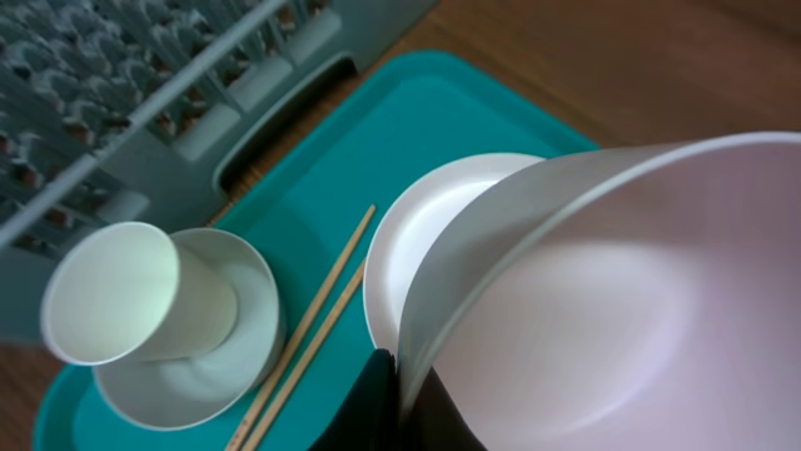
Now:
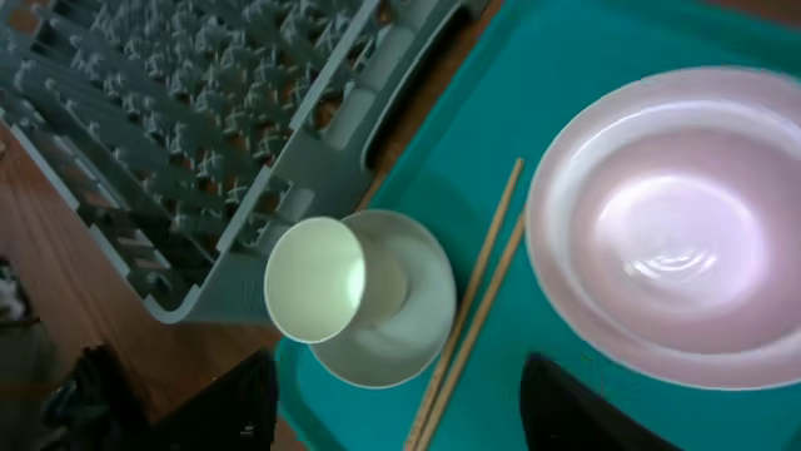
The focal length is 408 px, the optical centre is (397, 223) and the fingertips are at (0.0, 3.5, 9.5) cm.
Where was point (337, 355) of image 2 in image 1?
[128, 388]
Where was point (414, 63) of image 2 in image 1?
[289, 95]
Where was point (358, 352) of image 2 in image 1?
[158, 388]
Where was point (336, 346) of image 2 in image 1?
[130, 377]
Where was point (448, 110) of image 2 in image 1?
[316, 149]
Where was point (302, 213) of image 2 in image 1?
[129, 220]
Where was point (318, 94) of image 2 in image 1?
[173, 93]
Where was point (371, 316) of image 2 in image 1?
[183, 345]
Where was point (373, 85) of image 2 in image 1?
[240, 104]
